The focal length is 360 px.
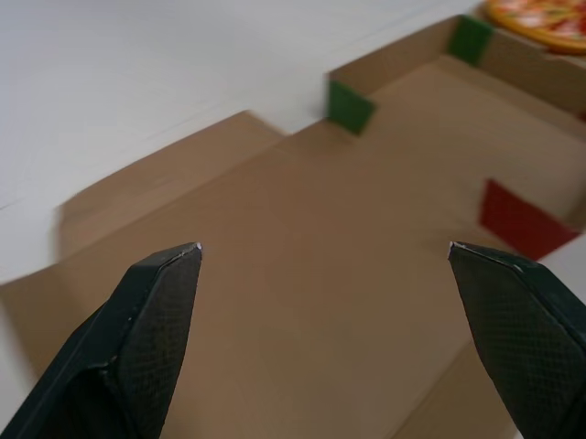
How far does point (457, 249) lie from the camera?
99 mm

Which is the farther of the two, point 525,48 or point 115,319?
point 525,48

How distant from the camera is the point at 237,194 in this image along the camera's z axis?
0.875 ft

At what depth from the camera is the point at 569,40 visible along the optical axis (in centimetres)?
40.1

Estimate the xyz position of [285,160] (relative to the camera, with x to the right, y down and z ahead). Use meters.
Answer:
(-0.007, -0.047, 0.290)

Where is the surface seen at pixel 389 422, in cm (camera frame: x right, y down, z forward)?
(4.7, 10.1, 17.7)

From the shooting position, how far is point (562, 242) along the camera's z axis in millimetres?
221

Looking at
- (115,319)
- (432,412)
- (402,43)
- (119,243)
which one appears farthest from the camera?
(402,43)

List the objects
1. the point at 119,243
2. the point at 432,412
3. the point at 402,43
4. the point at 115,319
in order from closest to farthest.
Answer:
1. the point at 115,319
2. the point at 432,412
3. the point at 119,243
4. the point at 402,43

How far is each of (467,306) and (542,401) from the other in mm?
30

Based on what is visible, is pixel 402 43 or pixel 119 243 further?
pixel 402 43

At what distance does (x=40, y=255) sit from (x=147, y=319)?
20.5 centimetres

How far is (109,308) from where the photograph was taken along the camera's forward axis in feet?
0.212

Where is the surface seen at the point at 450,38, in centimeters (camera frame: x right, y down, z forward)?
(17.9, -20.6, 40.7)

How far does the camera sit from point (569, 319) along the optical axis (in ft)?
0.199

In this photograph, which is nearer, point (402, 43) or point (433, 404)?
point (433, 404)

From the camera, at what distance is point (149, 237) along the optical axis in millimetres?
239

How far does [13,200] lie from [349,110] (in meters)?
0.259

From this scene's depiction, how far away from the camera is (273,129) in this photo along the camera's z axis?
0.306 meters

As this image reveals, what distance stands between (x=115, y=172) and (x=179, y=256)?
207 millimetres

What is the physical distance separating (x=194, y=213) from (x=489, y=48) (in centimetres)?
35.8

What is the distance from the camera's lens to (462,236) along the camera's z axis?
0.841 ft

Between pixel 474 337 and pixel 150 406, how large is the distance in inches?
3.00
